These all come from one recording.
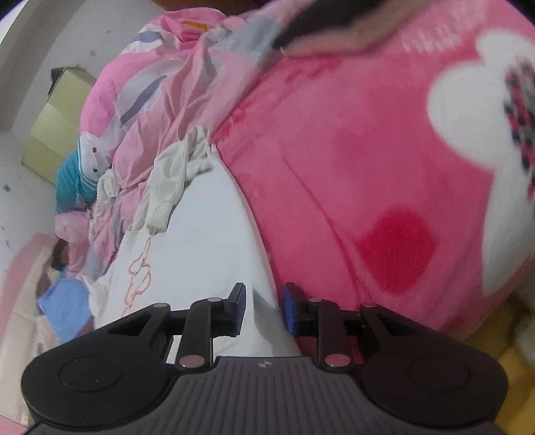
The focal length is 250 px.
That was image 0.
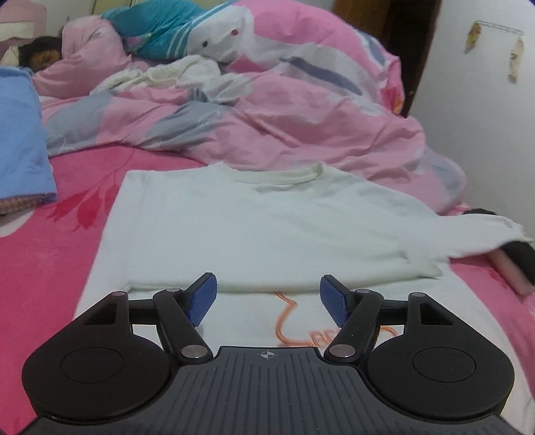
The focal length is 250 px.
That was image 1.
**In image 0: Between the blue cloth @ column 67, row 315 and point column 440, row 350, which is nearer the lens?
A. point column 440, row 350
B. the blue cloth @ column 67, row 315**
A. point column 440, row 350

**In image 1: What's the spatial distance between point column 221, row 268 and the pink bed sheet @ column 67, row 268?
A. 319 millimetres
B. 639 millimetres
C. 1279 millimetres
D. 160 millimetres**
D. 160 millimetres

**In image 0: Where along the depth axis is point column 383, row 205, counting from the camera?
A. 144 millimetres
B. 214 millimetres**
A. 144 millimetres

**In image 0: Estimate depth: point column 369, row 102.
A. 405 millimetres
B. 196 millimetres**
B. 196 millimetres

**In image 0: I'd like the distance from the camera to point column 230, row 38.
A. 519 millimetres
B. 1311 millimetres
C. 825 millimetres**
A. 519 millimetres

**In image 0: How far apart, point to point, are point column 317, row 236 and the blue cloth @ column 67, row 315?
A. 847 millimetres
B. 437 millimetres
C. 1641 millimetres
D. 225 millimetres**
A. 847 millimetres

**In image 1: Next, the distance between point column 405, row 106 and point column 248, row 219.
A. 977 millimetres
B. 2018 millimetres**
B. 2018 millimetres

